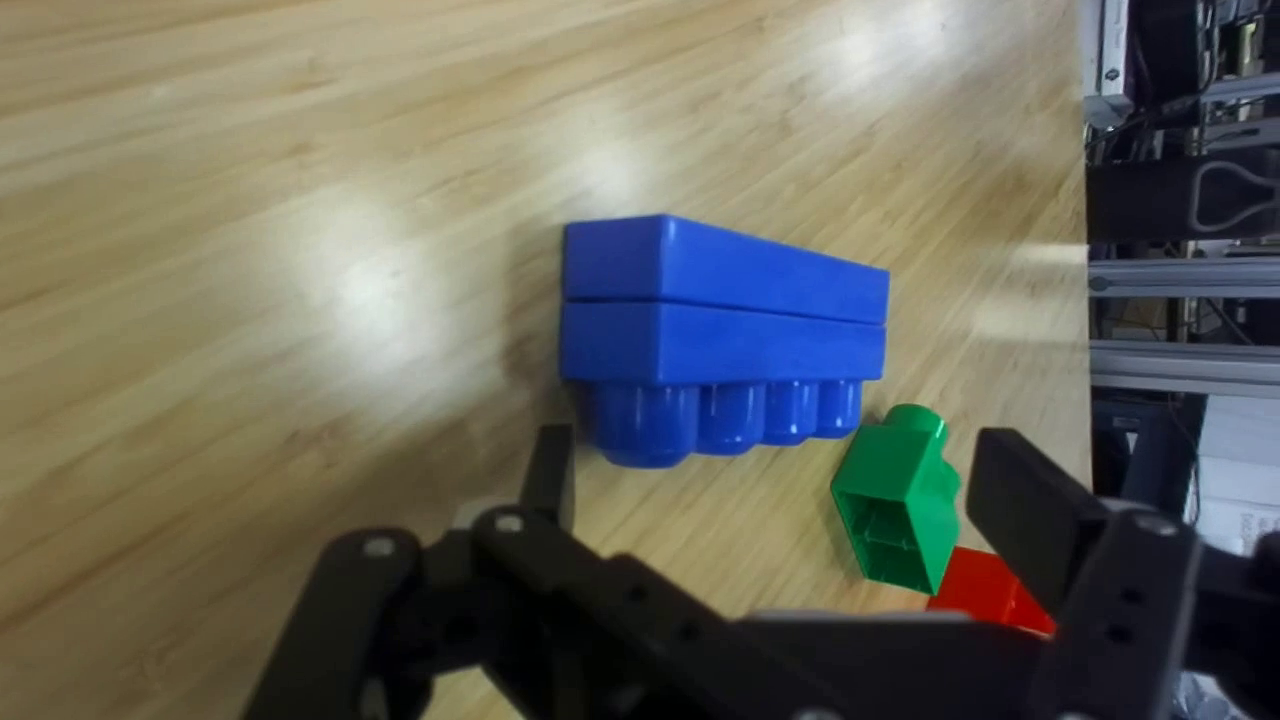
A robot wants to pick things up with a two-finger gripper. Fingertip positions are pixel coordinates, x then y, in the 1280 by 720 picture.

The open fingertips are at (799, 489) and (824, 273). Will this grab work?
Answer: No

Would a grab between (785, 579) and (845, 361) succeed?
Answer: No

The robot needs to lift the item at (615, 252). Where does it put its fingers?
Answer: [[715, 476], [732, 213]]

